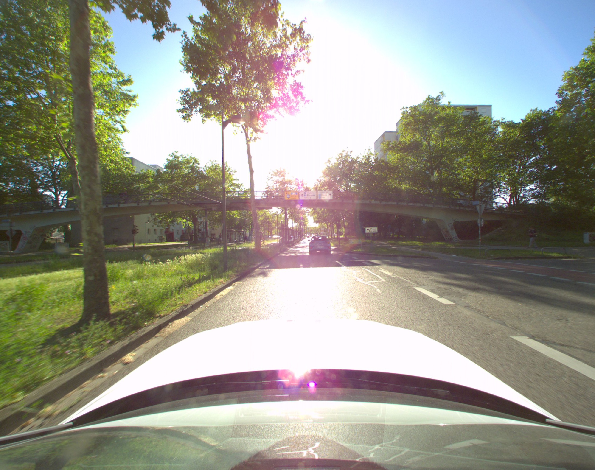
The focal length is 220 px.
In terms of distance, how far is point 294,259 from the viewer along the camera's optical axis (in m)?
14.2

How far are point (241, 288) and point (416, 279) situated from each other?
5.44 m

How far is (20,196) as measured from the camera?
32.6 meters

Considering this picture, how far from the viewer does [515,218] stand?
95.1ft

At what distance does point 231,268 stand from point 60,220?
2985cm

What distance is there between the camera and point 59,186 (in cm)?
3260

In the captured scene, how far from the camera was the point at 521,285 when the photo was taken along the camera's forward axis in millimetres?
6028

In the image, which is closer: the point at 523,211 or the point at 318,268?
the point at 318,268

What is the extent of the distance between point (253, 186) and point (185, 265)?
7.51m

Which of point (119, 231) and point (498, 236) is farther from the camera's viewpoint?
point (119, 231)

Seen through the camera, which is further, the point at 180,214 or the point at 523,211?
the point at 180,214

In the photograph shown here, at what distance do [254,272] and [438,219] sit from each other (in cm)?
2862

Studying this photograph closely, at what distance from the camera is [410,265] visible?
10.1m

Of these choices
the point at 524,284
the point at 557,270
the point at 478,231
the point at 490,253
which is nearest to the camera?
the point at 524,284

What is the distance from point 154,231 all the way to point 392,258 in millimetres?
59266

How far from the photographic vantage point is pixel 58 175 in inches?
1272

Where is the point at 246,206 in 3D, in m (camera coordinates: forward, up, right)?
(27.59, 3.31, -6.86)

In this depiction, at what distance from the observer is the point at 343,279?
7.44 meters

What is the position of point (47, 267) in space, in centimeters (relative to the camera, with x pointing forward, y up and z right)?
(1078, -162, -1230)

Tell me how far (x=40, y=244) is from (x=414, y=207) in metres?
46.1

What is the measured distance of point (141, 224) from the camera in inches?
1960

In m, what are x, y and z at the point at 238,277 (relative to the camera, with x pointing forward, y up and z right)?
(7.79, -1.52, -2.20)

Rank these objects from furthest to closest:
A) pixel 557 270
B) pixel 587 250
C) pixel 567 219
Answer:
pixel 567 219, pixel 587 250, pixel 557 270
